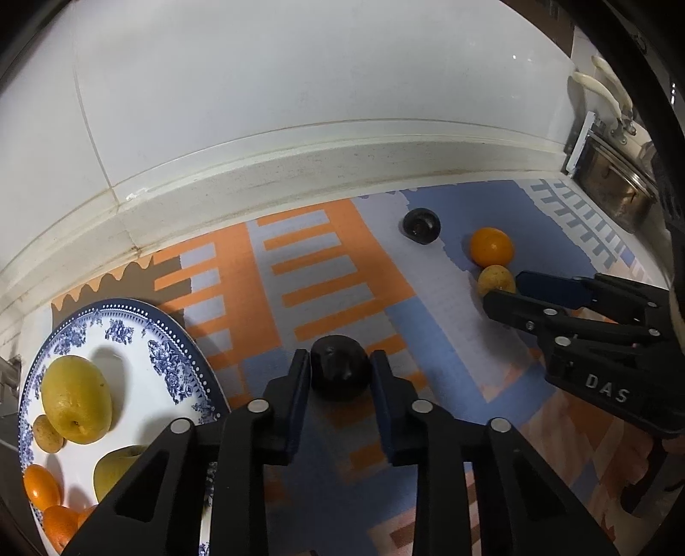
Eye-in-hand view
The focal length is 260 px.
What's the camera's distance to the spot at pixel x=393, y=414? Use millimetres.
Approx. 78 mm.
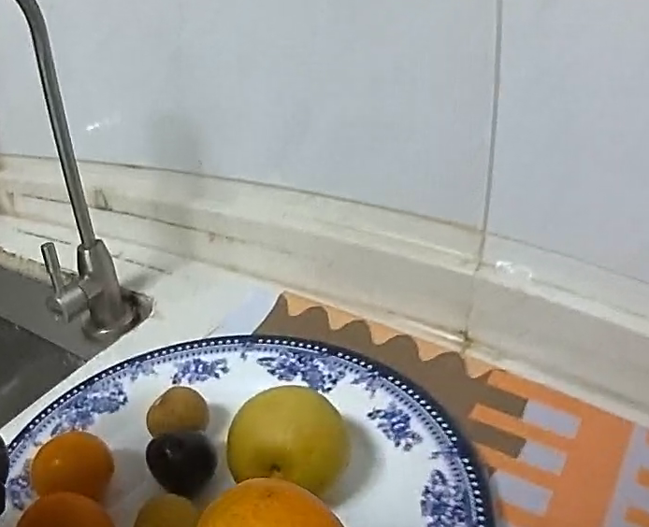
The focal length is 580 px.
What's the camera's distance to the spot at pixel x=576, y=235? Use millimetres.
Approx. 277 mm.
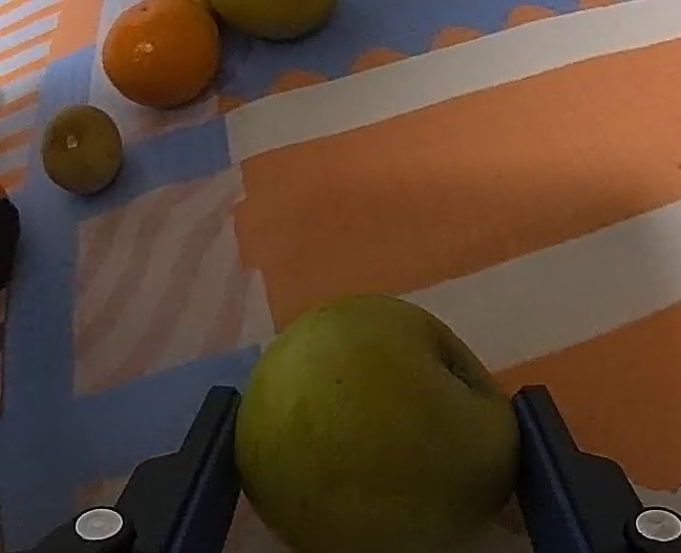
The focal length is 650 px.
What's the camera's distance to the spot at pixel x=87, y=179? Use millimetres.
Approx. 186 mm.
